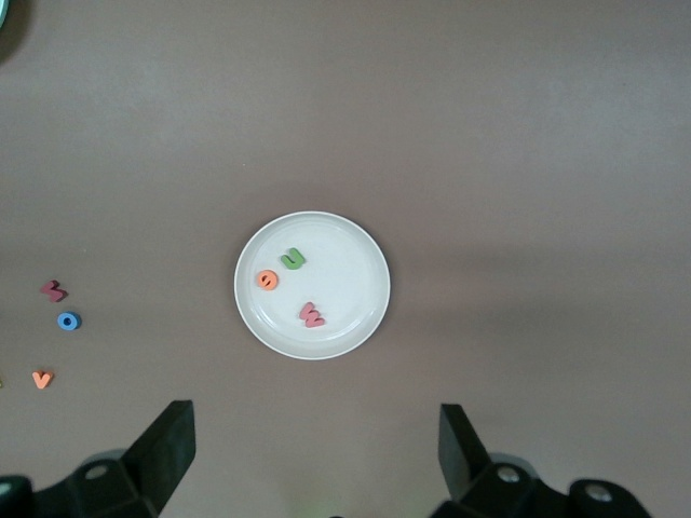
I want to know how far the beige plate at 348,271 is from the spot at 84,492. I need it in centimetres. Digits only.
45.9
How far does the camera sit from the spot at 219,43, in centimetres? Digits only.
48.9
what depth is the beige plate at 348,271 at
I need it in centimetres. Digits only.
55.1
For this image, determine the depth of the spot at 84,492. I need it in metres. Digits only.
0.098
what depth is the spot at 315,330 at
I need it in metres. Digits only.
0.568
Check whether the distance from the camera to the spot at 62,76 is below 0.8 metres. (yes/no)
Yes
